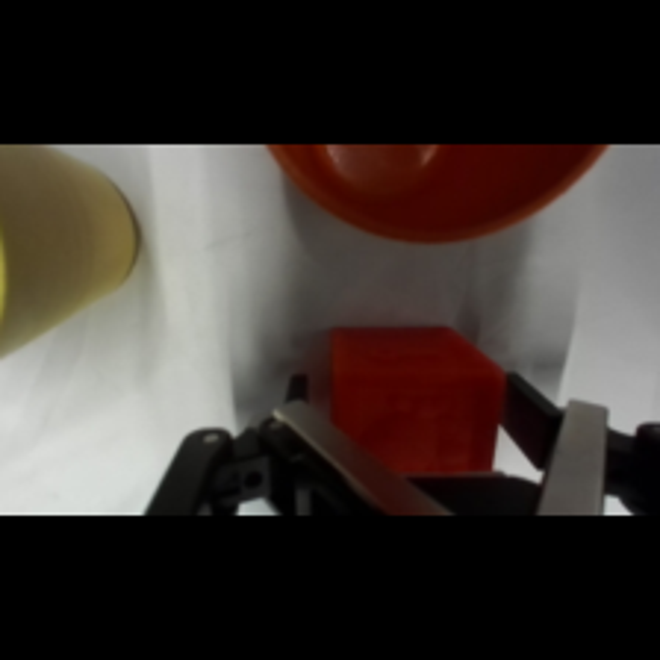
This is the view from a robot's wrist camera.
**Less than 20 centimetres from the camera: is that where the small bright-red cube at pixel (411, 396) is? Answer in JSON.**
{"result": true}

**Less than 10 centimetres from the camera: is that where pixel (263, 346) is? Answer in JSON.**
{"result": false}

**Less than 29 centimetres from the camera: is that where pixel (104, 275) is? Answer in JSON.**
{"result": true}

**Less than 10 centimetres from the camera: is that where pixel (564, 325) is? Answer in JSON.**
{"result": false}

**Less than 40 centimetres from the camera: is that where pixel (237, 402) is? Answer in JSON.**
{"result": true}

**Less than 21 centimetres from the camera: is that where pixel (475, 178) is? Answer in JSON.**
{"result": true}

